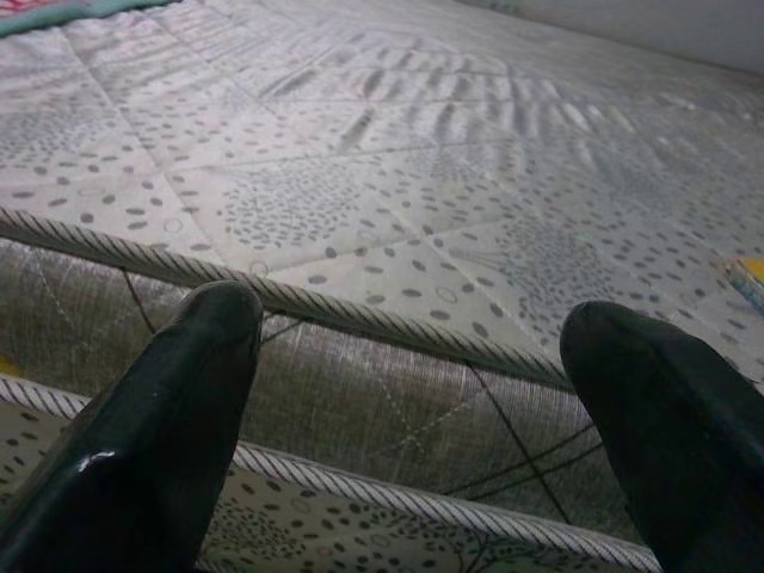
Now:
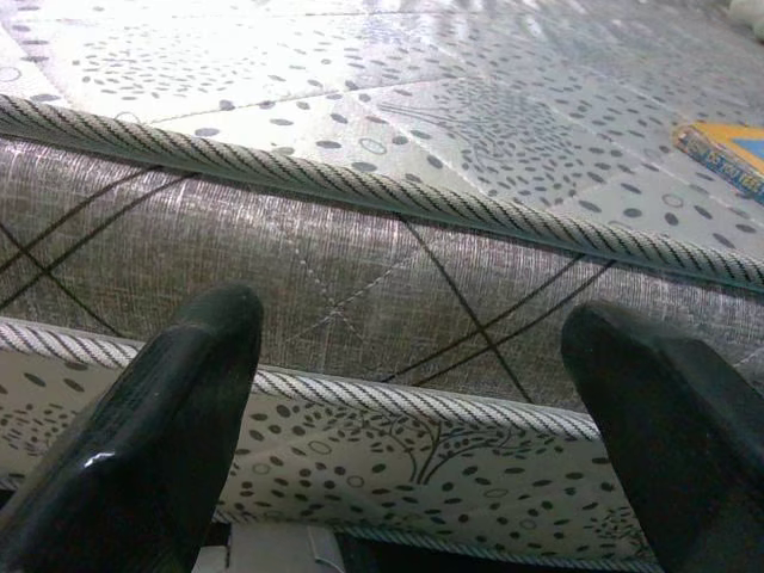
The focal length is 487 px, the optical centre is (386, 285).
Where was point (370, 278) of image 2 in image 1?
[441, 413]
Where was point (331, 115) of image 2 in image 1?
[412, 262]
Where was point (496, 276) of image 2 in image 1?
[544, 418]
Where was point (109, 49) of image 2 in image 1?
[241, 198]
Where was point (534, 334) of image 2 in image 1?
[574, 469]
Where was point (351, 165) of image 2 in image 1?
[429, 314]
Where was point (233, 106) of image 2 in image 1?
[336, 254]
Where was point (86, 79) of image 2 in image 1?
[228, 229]
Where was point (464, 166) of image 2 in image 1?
[521, 314]
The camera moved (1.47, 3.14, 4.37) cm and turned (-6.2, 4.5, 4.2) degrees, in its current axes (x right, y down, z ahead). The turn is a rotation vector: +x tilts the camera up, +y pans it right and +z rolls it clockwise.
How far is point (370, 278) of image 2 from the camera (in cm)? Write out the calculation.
Same point in image 1: (441, 413)
Lens distortion: small
Corrected for the turn = (441, 413) rotated by (6.2, -4.5, -4.2) degrees = (409, 355)
Disparity in y = 355 - 278 = 77 px
Pixels from centre = 355 - 285 = 70 px
Depth = (focal length · move down - pixels from centre · move ahead) / disparity = (487 · 3.14 - 70 · 4.37) / 77 = (1529.18 - 305.9) / 77 = 1223.28 / 77 = 15.9 cm
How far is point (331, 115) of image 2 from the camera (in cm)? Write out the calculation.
Same point in image 1: (412, 262)
Lens distortion: small
Corrected for the turn = (412, 262) rotated by (6.2, -4.5, -4.2) degrees = (370, 208)
Disparity in y = 208 - 115 = 93 px
Pixels from centre = 208 - 285 = -77 px
Depth = (focal length · move down - pixels from centre · move ahead) / disparity = (487 · 3.14 - (-77) · 4.37) / 93 = (1529.18 - (-336.49)) / 93 = 1865.67 / 93 = 20.1 cm
